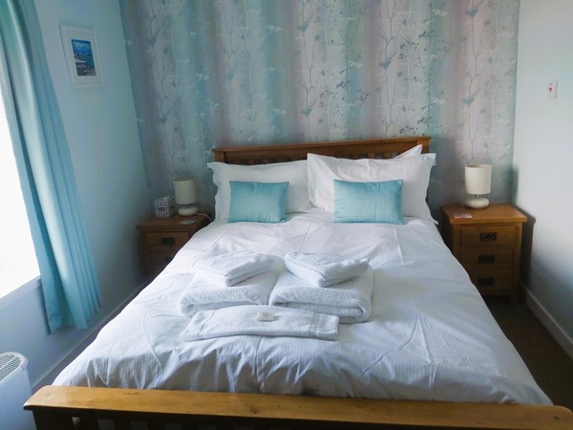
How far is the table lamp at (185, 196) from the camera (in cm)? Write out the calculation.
Opposite edges: (183, 177), (187, 215)
Physical span ≈ 26.7 cm
Apparent span = √((187 − 183)² + (215 − 177)²) = 38 px
Focal length ≈ 480 px
Depth = focal length × physical span / apparent span = 480 × 26.7 / 38 = 337.3 cm
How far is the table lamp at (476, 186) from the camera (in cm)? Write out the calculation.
Opposite edges: (478, 164), (476, 208)
Physical span ≈ 28.4 cm
Apparent span = √((478 − 476)² + (208 − 164)²) = 44 px
Depth = focal length × physical span / apparent span = 480 × 28.4 / 44 = 309.8 cm
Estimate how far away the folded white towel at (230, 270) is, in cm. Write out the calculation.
Opposite edges: (195, 272), (274, 260)
Physical span ≈ 33.6 cm
Apparent span = √((274 − 195)² + (272 − 260)²) = 80 px
Depth = focal length × physical span / apparent span = 480 × 33.6 / 80 = 201.6 cm
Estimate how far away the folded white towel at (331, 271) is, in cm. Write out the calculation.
Opposite edges: (283, 262), (366, 269)
Physical span ≈ 33.5 cm
Apparent span = √((366 − 283)² + (269 − 262)²) = 83 px
Depth = focal length × physical span / apparent span = 480 × 33.5 / 83 = 193.7 cm
